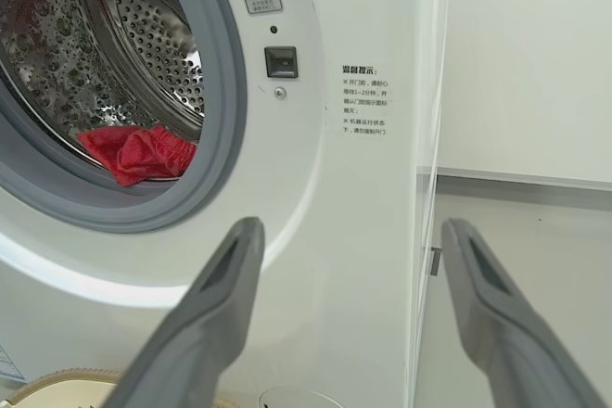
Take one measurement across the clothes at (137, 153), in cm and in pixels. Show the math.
Real size ≈ 6.0 cm
Edge pixels: (137, 125), (137, 184)
Apparent size = 184 - 125 = 59 px
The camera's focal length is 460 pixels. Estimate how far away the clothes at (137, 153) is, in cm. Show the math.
Distance from the camera = focal length * real size / apparent size = 460 * 6.0 / 59 = 46.8 cm
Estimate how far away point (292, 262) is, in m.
0.362
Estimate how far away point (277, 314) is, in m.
0.399
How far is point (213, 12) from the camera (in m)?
0.288
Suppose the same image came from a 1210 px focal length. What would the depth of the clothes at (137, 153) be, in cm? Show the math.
Distance from the camera = focal length * real size / apparent size = 1210 * 6.0 / 59 = 123.1 cm
